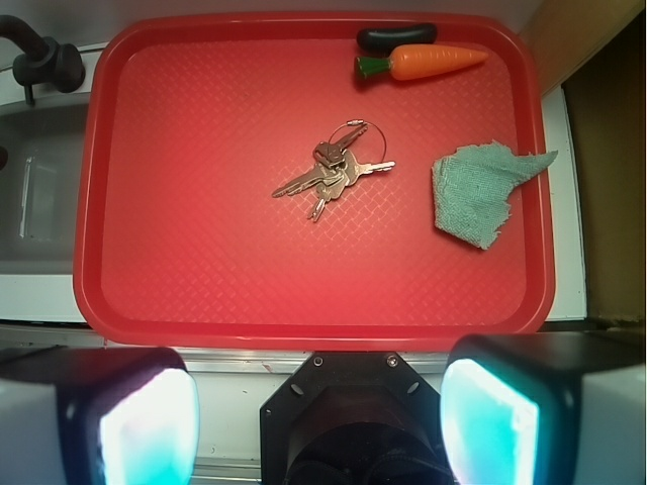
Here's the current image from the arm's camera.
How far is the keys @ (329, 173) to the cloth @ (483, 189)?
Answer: 5.4 inches
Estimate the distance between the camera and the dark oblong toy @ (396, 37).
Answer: 11.4 inches
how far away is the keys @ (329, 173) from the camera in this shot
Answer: 11.7 inches
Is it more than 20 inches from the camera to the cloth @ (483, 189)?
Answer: No
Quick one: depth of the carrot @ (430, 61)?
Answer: 11.3 inches
